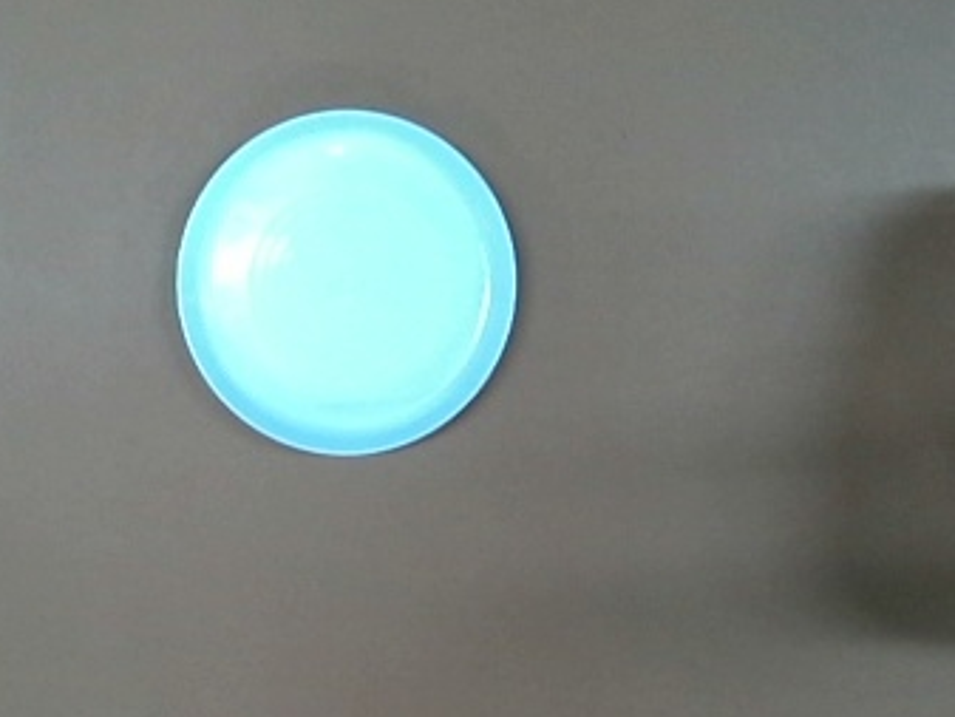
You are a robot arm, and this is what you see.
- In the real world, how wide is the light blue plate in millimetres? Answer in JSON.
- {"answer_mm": 184}
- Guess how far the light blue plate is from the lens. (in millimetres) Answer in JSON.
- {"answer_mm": 608}
